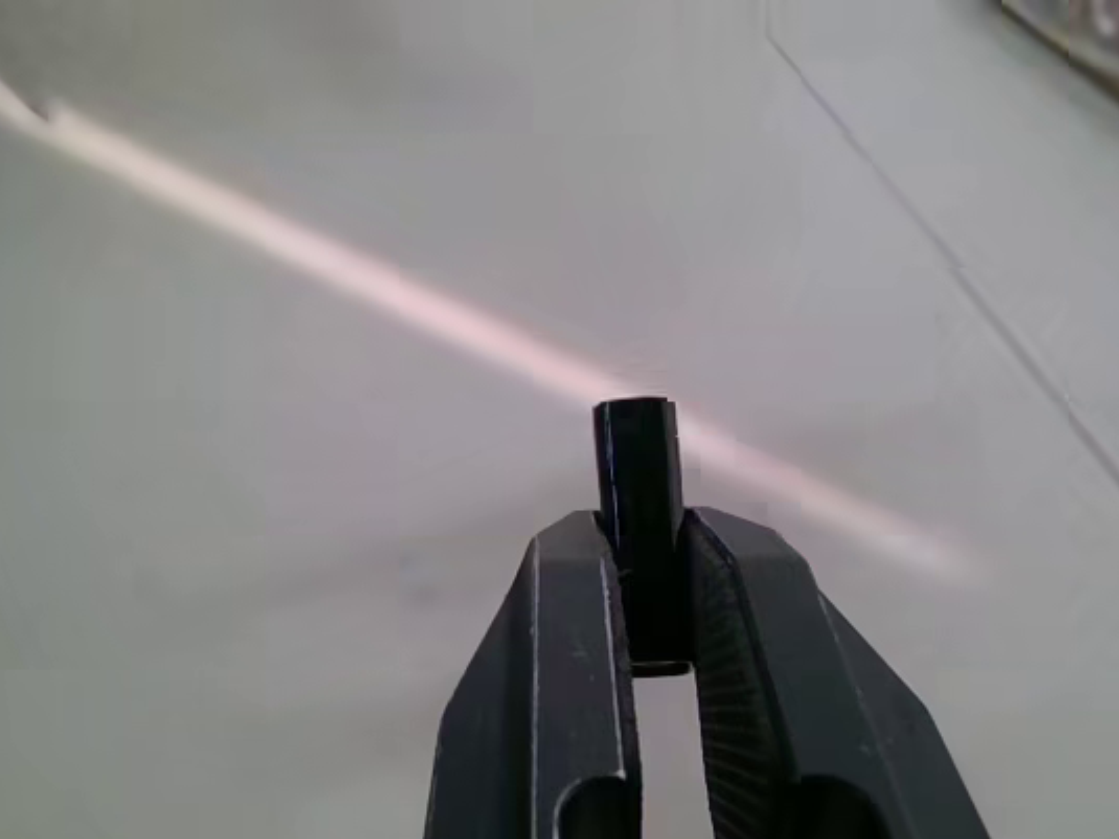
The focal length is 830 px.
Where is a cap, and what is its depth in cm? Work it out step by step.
Pixel: (638, 490)
Endpoints: (633, 397), (655, 664)
Size in pixels = √((655 - 633)² + (664 - 397)²) = 268 px
Real size ≈ 3.3 cm
Depth = focal length · real size / size in pixels = 830 · 3.3 / 268 = 10.2 cm
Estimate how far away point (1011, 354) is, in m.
0.271
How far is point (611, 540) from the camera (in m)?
0.098
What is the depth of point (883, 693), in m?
0.066
